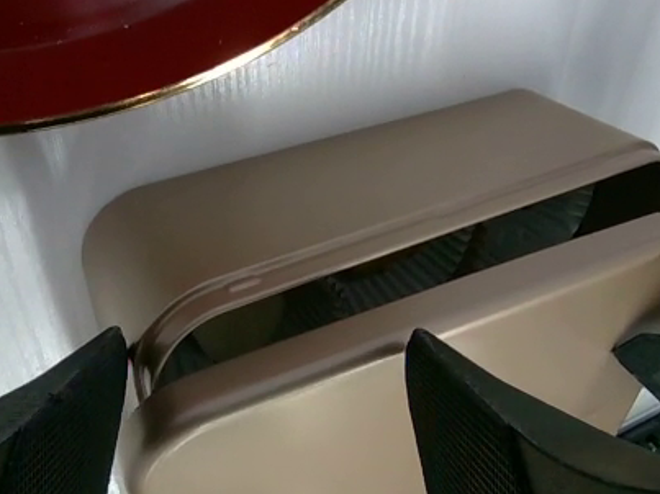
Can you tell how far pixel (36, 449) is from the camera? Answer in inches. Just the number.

3.4

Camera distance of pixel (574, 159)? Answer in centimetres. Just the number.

19.4

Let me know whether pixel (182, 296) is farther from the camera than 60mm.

Yes.

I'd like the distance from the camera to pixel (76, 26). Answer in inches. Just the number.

5.7

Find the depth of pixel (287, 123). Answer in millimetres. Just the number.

195

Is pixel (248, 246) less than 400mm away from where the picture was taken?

Yes.

